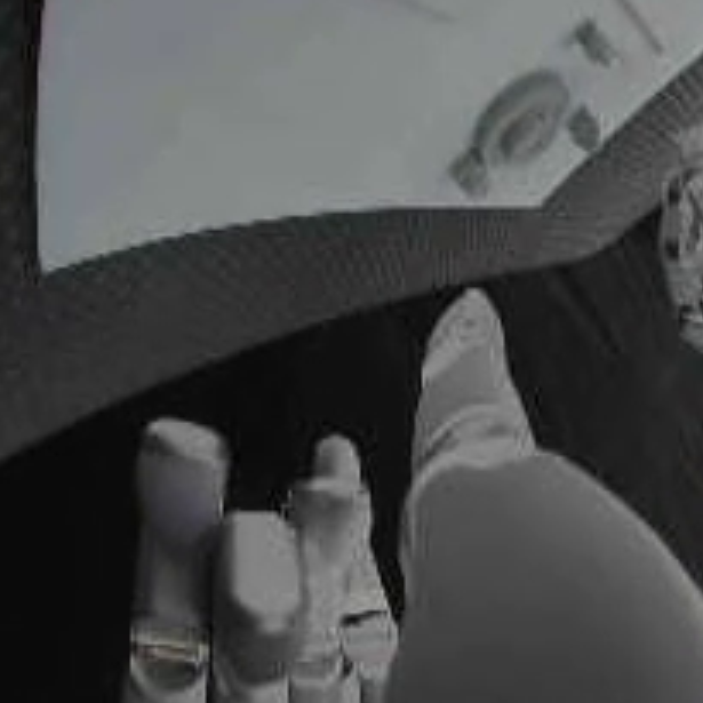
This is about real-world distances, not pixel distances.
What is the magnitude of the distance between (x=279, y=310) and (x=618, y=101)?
0.278 meters

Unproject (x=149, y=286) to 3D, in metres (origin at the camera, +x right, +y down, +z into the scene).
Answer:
(-0.099, -0.029, 0.223)

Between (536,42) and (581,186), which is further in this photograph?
(581,186)

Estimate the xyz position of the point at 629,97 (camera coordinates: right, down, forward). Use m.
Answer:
(0.198, -0.170, 0.304)

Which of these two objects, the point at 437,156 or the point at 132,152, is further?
the point at 437,156

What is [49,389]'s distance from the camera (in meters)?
0.224

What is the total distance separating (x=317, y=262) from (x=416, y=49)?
13.6cm

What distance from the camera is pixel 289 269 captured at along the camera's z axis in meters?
0.290

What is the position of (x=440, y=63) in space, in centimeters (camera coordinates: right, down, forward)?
(3.5, -10.7, 20.1)

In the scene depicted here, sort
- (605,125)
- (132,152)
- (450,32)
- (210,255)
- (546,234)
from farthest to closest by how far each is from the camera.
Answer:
1. (546,234)
2. (605,125)
3. (210,255)
4. (450,32)
5. (132,152)

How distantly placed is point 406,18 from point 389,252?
0.188 metres

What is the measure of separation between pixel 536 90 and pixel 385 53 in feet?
0.345

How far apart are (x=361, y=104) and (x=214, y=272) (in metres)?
0.102

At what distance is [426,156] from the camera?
264mm

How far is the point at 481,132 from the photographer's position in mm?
259

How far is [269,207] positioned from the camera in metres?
0.229

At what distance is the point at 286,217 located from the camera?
248mm

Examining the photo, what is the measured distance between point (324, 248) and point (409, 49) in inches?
4.96

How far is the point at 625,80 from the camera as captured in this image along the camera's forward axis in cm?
27.9

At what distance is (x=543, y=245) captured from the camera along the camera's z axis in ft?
1.808

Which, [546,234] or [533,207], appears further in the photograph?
[546,234]

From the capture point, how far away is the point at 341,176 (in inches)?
9.45

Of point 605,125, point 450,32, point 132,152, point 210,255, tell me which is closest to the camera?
point 132,152
